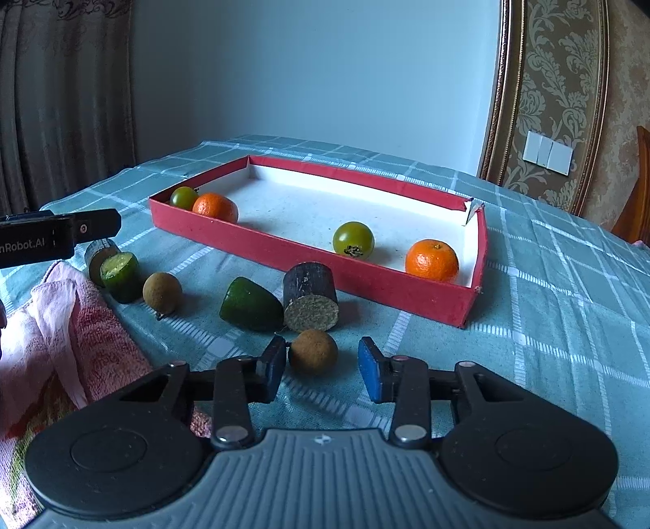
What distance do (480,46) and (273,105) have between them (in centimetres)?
66.0

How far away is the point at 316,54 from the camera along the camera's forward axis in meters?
0.728

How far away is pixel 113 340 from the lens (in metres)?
0.146

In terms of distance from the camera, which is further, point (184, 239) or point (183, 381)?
point (184, 239)

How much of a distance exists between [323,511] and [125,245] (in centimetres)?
31.1

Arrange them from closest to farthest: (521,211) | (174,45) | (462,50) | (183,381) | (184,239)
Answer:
(183,381) < (184,239) < (521,211) < (462,50) < (174,45)

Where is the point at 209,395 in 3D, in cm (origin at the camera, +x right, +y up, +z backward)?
(-3.5, -3.9, -8.5)

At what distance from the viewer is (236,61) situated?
0.771 meters

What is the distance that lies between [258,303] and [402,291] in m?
0.096

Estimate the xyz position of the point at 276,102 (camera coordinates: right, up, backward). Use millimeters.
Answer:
(-138, 519, -830)

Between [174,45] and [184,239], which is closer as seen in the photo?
[184,239]

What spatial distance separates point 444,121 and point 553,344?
77.4 centimetres

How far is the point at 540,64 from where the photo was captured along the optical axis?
52.4cm

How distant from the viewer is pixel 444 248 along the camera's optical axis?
0.221 metres

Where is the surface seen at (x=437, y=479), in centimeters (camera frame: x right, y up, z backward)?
(2.1, -3.7, -4.2)

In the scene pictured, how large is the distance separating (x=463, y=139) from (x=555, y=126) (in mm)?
304

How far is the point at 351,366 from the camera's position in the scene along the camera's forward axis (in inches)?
6.74

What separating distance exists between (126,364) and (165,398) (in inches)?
3.66

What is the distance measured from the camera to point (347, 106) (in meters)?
0.798

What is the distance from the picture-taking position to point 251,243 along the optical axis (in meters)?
0.237

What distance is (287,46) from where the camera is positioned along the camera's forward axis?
0.727m

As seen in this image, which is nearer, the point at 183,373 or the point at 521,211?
the point at 183,373

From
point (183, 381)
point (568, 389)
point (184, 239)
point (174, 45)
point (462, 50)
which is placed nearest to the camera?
point (183, 381)
